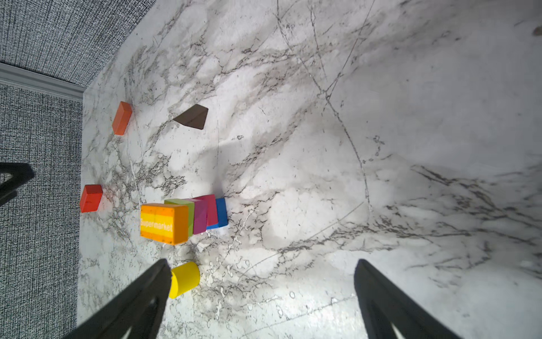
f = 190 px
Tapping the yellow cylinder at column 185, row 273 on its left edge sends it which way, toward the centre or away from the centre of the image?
Toward the centre.
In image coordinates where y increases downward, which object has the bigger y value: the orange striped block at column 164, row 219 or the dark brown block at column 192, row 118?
The orange striped block.
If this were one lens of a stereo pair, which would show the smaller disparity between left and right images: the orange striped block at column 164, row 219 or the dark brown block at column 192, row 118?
The dark brown block.
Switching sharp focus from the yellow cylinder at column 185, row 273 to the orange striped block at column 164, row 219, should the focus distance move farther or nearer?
Nearer.
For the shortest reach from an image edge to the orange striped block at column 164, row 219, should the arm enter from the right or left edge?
Left.
